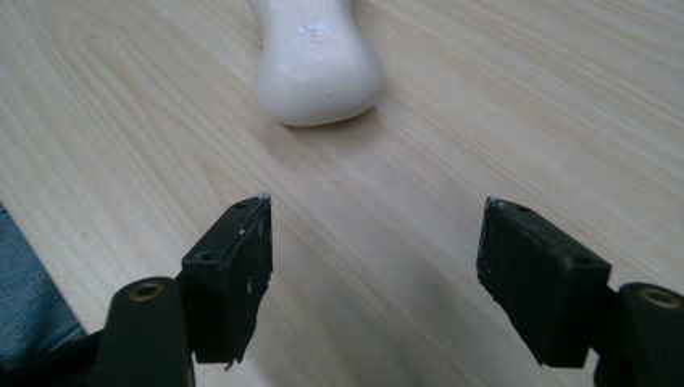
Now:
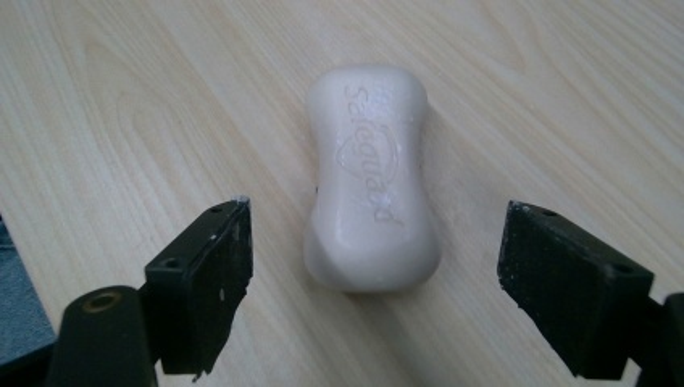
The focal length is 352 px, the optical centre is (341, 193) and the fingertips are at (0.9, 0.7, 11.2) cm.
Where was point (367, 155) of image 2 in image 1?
out of view
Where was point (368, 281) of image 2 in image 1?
[315, 95]
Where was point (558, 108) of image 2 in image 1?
out of view
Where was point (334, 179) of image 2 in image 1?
[273, 23]
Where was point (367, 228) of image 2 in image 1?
[306, 45]
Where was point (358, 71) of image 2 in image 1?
out of view
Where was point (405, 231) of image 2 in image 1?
[342, 44]
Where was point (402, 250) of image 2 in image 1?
[342, 62]
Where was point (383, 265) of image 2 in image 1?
[326, 76]
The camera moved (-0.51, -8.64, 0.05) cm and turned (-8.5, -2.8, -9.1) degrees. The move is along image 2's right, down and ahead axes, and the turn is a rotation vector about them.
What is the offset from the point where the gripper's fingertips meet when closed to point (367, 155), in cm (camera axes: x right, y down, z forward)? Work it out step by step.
In image 1: out of view, so can't triangulate
Estimated depth ≈ 12.8 cm
Right of the camera = (x - centre x) * depth / focal length = (367 - 341) * 12.8 / 352 = 0.9 cm
Down from the camera = (y - centre y) * depth / focal length = (155 - 193) * 12.8 / 352 = -1.4 cm
From the fingertips = (right, down, depth) - fingertips = (0.9, -1.4, 12.8) - (0.9, 0.7, 11.2) = (0.0, -2.1, 1.6) cm
Between the fingers? no
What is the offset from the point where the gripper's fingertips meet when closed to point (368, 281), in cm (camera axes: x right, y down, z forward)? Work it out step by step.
In image 1: (315, 95)
Lens distortion: small
Corrected for the turn = (315, 95) rotated by (8.5, 2.8, 9.1) degrees = (352, 35)
Parallax in y = 35 - 281 = -246 px
Pixels from centre = 35 - 193 = -158 px
Depth = (focal length * move down - pixels from centre * move ahead) / parallax = (352 * (-8.64) - (-158) * 0.05) / (-246) = (-3041.28 - (-7.9)) / (-246) = -3033.38 / (-246) = 12.3 cm
Right of the camera = (x - centre x) * depth / focal length = (368 - 341) * 12.3 / 352 = 0.9 cm
Down from the camera = (y - centre y) * depth / focal length = (281 - 193) * 12.3 / 352 = 3.1 cm
From the fingertips = (right, down, depth) - fingertips = (0.9, 3.1, 12.3) - (0.9, 0.7, 11.2) = (0.0, 2.4, 1.1) cm
Between the fingers? no
